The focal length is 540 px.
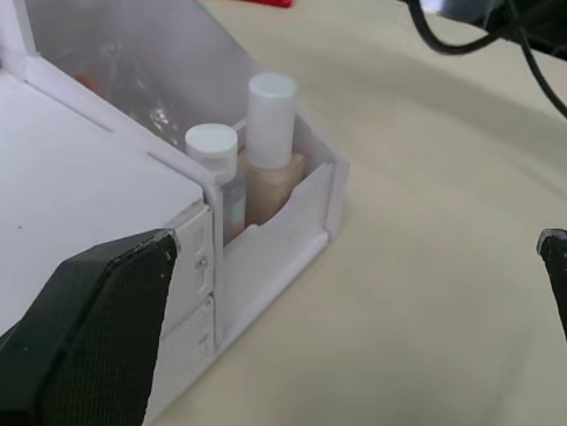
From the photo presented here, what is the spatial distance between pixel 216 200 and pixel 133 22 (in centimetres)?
19.4

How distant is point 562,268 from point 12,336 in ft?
0.28

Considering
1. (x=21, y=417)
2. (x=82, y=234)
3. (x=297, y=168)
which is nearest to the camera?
(x=21, y=417)

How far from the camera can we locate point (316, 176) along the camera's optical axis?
30.3 cm

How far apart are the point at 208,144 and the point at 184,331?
8.2 cm

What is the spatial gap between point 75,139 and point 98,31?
15.1cm

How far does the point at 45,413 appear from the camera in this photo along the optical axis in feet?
0.19

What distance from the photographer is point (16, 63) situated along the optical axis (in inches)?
9.82

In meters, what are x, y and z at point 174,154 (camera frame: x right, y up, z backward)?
(-0.044, 0.024, -0.218)

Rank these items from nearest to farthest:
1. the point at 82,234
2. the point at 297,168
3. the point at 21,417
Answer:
the point at 21,417, the point at 82,234, the point at 297,168

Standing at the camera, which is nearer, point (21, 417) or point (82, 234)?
point (21, 417)

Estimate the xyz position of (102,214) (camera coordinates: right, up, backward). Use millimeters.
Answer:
(-65, 0, -195)

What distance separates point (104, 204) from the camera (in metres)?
0.20

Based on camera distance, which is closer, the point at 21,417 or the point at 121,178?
the point at 21,417

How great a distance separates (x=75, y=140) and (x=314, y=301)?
0.17 metres

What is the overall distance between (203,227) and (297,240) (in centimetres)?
10.9

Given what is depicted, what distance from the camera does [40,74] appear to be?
9.74 inches

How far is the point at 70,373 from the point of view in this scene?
2.46 inches

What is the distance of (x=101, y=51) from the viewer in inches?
13.88

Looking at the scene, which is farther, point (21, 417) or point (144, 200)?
point (144, 200)

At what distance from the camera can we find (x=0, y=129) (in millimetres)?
229

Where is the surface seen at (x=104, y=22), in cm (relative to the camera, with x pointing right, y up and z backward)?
(-11.5, 12.3, -34.6)

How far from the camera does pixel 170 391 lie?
0.825 feet
